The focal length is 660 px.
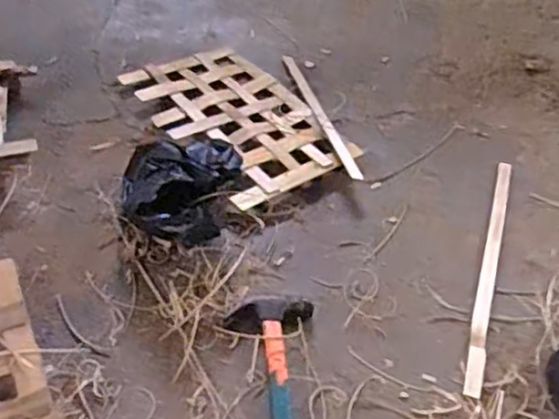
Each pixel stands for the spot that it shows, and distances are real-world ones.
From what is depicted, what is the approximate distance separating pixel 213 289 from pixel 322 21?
2.216 ft

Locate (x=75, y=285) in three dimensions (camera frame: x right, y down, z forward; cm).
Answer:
(-24.7, 9.2, 79.5)

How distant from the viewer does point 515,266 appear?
0.88m

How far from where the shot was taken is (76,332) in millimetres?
745

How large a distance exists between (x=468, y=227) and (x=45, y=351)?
0.57m

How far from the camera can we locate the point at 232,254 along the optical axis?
33.19 inches

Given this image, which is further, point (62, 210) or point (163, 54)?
point (163, 54)

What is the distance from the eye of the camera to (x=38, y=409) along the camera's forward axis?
2.207 ft

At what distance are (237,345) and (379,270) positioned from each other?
215 mm

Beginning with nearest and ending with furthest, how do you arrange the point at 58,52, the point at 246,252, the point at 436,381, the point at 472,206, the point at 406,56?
1. the point at 436,381
2. the point at 246,252
3. the point at 472,206
4. the point at 58,52
5. the point at 406,56

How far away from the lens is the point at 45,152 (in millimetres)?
884

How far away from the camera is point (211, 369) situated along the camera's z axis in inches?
29.07

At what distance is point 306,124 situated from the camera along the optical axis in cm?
102.0

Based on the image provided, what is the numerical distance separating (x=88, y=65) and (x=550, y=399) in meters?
0.84

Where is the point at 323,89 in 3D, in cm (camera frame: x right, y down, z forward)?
(7.3, -19.9, 109.1)

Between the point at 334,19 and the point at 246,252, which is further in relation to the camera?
the point at 334,19

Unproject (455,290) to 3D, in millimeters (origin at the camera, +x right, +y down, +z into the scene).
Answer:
(224, 102, 845)

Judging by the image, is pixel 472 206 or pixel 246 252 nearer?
pixel 246 252

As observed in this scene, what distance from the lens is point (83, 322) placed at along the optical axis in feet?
2.48

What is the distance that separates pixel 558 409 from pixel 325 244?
0.33 meters

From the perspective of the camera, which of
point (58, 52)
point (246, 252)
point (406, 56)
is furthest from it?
point (406, 56)

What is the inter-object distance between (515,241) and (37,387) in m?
0.63

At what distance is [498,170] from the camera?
100.5cm
